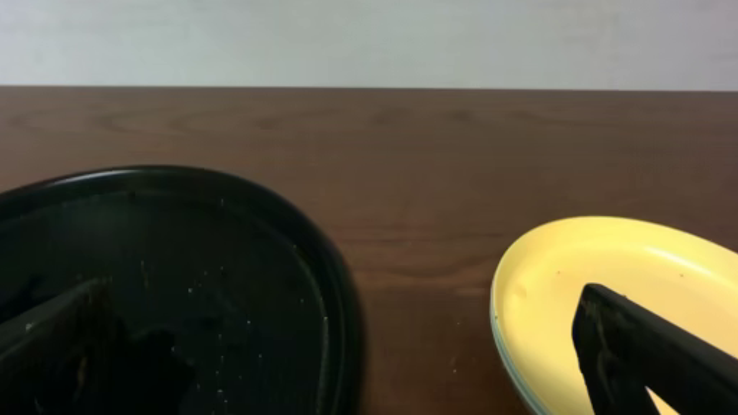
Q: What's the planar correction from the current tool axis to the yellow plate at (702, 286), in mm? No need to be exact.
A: The gripper should go 240 mm to the right and 135 mm down.
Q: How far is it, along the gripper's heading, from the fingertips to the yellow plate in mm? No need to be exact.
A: The yellow plate is 171 mm ahead.
